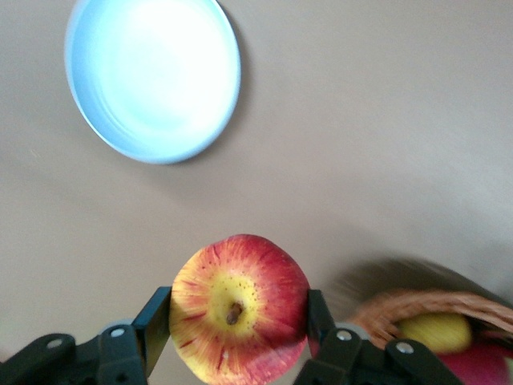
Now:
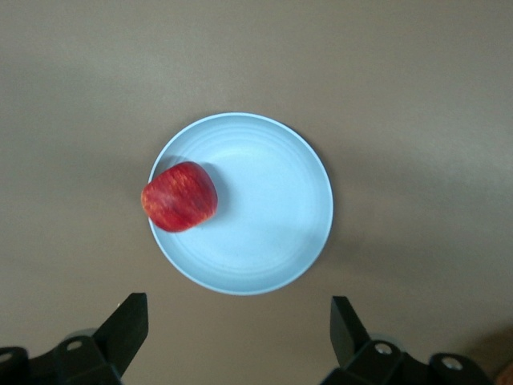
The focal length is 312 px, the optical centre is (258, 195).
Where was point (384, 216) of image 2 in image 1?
[292, 118]
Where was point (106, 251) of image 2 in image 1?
[30, 97]
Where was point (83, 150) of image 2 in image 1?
out of view
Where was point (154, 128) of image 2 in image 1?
out of view
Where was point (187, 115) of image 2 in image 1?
out of view
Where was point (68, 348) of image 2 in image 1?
on the gripper
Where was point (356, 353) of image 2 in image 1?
on the gripper
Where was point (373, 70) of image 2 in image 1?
out of view
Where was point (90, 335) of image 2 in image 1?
on the gripper
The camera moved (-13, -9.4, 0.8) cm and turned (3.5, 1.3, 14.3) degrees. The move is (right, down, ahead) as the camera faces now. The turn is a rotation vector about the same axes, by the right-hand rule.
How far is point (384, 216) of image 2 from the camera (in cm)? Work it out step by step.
Same point in image 1: (292, 118)
Lens distortion: small
Corrected for the turn = (292, 118) rotated by (-3.5, -1.3, -14.3) degrees = (267, 133)
Shift in x = 267 - 384 = -117 px
Pixels from centre = 267 - 258 = 9 px
Depth = (focal length * move right - pixels from centre * move ahead) / shift = (312 * (-13) - 9 * 0.8) / (-117) = (-4056 - 7.2) / (-117) = -4063.2 / (-117) = 34.7 cm
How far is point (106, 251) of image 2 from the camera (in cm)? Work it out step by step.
Same point in image 1: (30, 97)
Lens distortion: small
Corrected for the turn = (30, 97) rotated by (-3.5, -1.3, -14.3) degrees = (7, 176)
Shift in x = 7 - 106 = -99 px
Pixels from centre = 7 - 258 = -251 px
Depth = (focal length * move right - pixels from centre * move ahead) / shift = (312 * (-13) - (-251) * 0.8) / (-99) = (-4056 - (-200.8)) / (-99) = -3855.2 / (-99) = 38.9 cm
